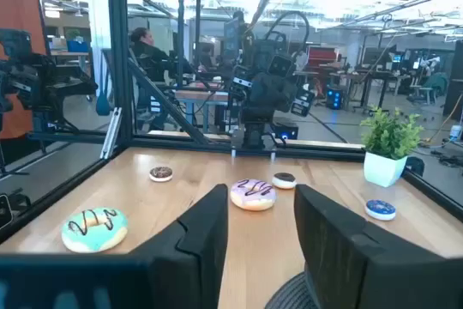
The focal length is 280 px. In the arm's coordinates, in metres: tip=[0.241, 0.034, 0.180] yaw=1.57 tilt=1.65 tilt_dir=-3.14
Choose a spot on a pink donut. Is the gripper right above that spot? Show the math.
Pink donut: pixel (253, 193)
Going straight down, the gripper lands: below the image
Offset right in the image ≈ 0.043 m
Offset up in the image ≈ 0.354 m
Image right, in the arm's axes = (cos(yaw), sin(yaw)) = (cos(1.57), sin(1.57)) = (0.001, 1.000)
Image up, in the arm's axes = (-sin(yaw), cos(yaw)) = (-1.000, 0.001)
Move = offset right × image right + offset up × image up = 0.043 × (0.001, 1.000) + 0.354 × (-1.000, 0.001) = (-0.354, 0.043) m
Goal = tip + move = (0.241, 0.034) + (-0.354, 0.043) = (-0.113, 0.077) m
Distance to move = √((-0.354)² + 0.043²) = 0.357 m
Lined up (within 0.02 m)? 0.357 ≥ 0.02, so no
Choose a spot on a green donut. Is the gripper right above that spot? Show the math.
Green donut: pixel (93, 229)
Going straight down, the gripper lands: below the image
Offset right in the image ≈ -0.177 m
Offset up in the image ≈ 0.219 m
Image right, in the arm's axes = (cos(yaw), sin(yaw)) = (cos(1.57), sin(1.57)) = (0.001, 1.000)
Image up, in the arm's axes = (-sin(yaw), cos(yaw)) = (-1.000, 0.001)
Move = offset right × image right + offset up × image up = -0.177 × (0.001, 1.000) + 0.219 × (-1.000, 0.001) = (-0.219, -0.177) m
Goal = tip + move = (0.241, 0.034) + (-0.219, -0.177) = (0.022, -0.143) m
Distance to move = √((-0.219)² + (-0.177)²) = 0.282 m
Lined up (within 0.02 m)? 0.282 ≥ 0.02, so no
